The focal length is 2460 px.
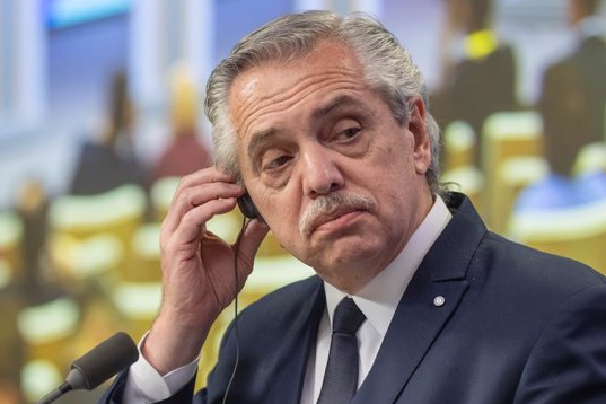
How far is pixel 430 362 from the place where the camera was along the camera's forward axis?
401 centimetres

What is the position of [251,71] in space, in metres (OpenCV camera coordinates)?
(-0.09, -0.23, 4.42)

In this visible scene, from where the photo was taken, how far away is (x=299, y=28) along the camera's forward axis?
4357 millimetres

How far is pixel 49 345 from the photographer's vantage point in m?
8.03

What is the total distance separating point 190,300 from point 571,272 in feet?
3.13

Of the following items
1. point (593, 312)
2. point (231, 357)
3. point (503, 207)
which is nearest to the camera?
point (593, 312)

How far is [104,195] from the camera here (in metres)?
8.06

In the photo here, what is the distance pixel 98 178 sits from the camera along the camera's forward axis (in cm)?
807

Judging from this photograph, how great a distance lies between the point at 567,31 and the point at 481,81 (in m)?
0.33

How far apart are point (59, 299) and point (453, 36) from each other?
5.45 ft

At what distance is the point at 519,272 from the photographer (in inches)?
161

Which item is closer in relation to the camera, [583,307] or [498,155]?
[583,307]

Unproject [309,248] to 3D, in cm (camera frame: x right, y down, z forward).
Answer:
(1, 8, 418)

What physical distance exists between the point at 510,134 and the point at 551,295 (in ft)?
11.1

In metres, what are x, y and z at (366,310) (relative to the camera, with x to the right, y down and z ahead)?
(0.11, 0.19, 4.33)

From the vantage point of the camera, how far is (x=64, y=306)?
318 inches

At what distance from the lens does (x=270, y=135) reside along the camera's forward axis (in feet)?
14.0

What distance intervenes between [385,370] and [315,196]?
31cm

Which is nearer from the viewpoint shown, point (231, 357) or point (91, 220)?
point (231, 357)

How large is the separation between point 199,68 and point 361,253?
12.6 feet

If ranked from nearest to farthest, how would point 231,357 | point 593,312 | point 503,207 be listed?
1. point 593,312
2. point 231,357
3. point 503,207

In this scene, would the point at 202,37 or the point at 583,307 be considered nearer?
the point at 583,307

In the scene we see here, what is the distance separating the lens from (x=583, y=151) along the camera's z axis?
7.14 metres
